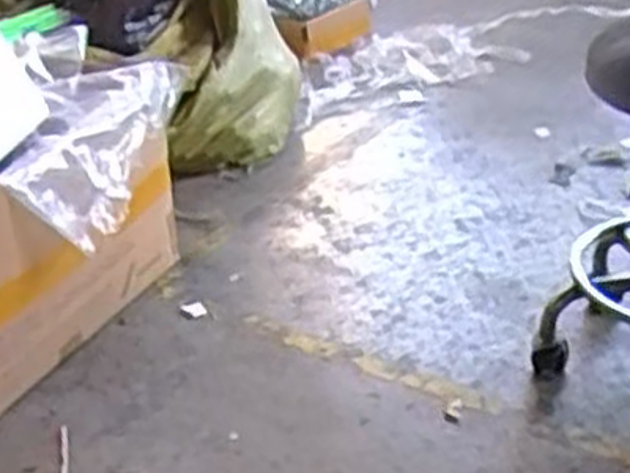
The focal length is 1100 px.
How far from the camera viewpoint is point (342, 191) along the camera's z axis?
2.096 meters

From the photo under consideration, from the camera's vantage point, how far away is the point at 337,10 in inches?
103.47

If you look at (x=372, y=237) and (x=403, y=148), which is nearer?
(x=372, y=237)

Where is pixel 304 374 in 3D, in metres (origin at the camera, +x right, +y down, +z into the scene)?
(-0.015, 0.206, 1.649)

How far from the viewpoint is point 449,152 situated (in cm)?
222.5

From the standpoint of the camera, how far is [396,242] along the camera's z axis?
1.941 m

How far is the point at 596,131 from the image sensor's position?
7.293 ft

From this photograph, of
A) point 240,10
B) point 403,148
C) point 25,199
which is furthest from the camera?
point 403,148

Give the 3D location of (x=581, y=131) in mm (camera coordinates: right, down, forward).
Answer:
(545, -214, 2226)

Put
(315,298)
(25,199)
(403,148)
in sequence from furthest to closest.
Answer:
(403,148) → (315,298) → (25,199)

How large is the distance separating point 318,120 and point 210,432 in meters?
0.962

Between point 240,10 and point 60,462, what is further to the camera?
point 240,10

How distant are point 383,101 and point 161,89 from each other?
33.34 inches

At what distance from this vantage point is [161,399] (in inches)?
63.00

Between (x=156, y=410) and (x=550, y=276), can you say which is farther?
(x=550, y=276)

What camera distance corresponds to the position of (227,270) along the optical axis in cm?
186.8

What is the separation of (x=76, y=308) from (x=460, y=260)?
649 millimetres

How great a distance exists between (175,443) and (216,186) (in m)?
0.723

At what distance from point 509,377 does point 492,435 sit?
13.2 cm

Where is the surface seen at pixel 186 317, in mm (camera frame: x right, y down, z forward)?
(-204, 129, 1761)

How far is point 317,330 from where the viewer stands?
1.728 m

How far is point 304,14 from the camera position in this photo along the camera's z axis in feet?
8.462

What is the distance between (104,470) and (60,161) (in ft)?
1.385
